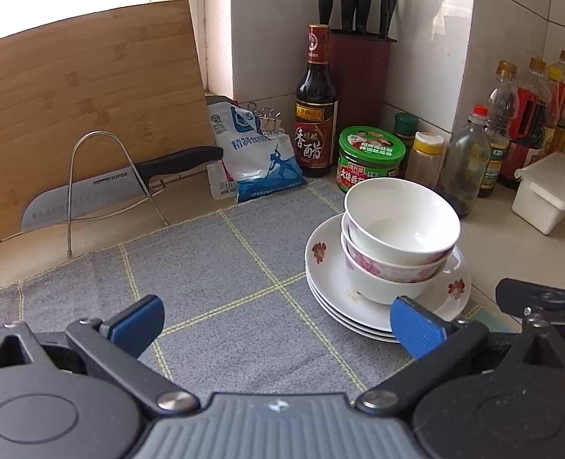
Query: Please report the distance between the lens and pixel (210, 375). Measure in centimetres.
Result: 29.1 cm.
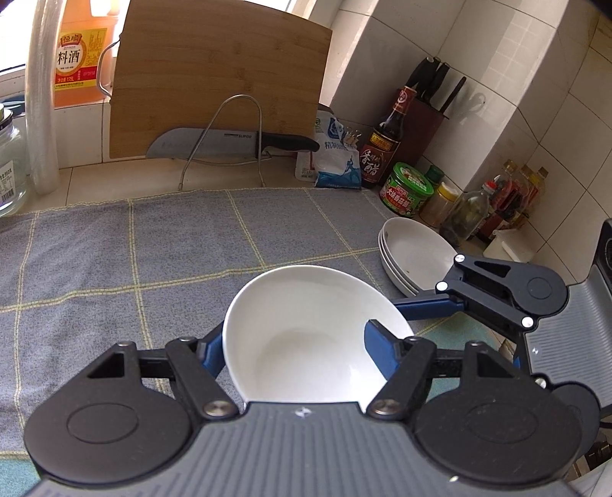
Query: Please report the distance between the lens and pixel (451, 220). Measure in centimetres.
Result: 56.5 cm.
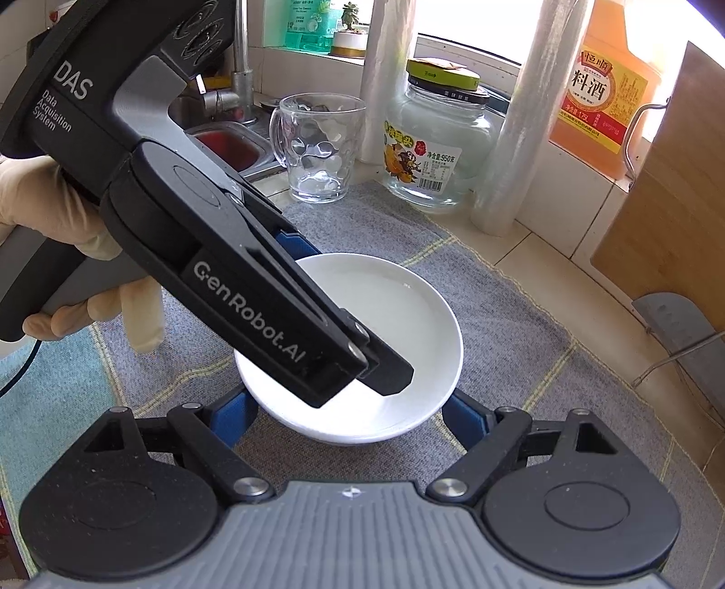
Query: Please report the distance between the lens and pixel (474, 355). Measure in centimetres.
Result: 22.0 cm.
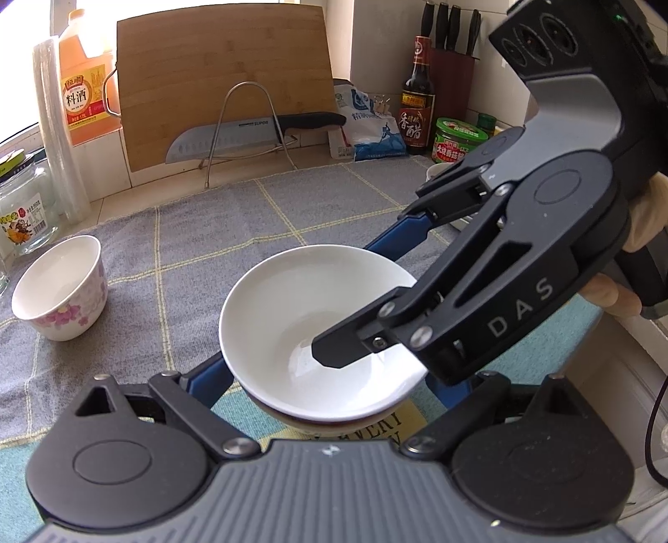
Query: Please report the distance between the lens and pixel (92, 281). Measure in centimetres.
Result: 19.8 cm.
